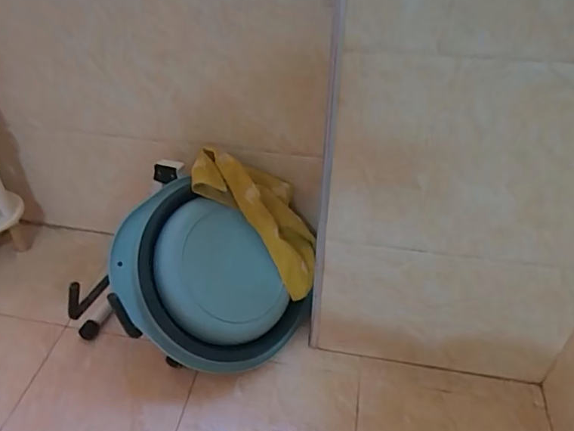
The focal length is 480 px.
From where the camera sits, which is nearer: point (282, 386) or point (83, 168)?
point (282, 386)

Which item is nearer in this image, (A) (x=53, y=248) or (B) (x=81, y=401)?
(B) (x=81, y=401)

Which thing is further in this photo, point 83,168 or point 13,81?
point 83,168

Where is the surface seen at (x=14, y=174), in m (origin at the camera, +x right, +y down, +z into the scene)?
(-0.629, -0.095, 1.077)

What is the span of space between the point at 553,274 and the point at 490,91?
1.041ft

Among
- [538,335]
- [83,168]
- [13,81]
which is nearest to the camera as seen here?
[538,335]

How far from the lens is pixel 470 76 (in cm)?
56.8

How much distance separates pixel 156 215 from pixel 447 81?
1.679ft

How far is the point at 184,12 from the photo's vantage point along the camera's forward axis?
0.781m

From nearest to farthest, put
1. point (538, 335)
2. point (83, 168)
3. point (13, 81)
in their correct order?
point (538, 335), point (13, 81), point (83, 168)

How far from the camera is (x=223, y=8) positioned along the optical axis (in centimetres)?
75.6

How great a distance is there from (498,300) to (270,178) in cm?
45.2

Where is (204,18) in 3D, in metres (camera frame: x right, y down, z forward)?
(-0.136, -0.323, 0.782)

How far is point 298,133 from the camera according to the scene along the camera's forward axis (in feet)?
2.961

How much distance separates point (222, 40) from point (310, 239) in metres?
0.402

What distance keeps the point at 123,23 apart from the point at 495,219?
2.209ft

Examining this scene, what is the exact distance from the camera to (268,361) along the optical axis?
2.939 ft

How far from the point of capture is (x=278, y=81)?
33.40 inches

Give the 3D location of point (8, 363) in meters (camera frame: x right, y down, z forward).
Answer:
(-0.524, 0.278, 0.877)

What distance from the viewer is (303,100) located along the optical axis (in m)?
0.853

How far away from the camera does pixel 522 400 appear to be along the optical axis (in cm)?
86.1

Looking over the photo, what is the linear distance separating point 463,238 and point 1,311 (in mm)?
916

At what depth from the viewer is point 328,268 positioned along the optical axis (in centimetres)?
79.7
